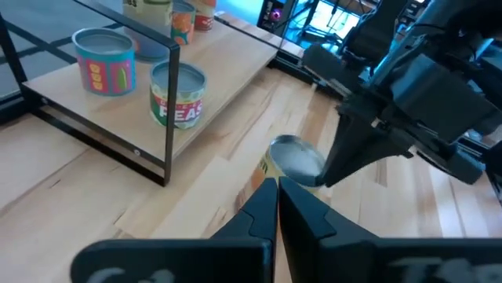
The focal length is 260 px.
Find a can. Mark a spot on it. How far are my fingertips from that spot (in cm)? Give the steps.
Where the fingertips would meet: pixel (277, 188), depth ~ 11.0 cm
Can: pixel (103, 46), depth ~ 30.0 cm
Forward = object depth - fingertip depth = 30.0 - 11.0 = 19.0 cm
Right of the fingertips ~ -18.9 cm
Down from the fingertips ~ -13.5 cm
Total distance = sqrt(forward**2 + right**2 + down**2) = sqrt(19.0**2 + (-18.9)**2 + (-13.5)**2) = 30.0 cm
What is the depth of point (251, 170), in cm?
36.2
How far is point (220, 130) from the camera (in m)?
0.403
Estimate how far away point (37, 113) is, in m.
0.323
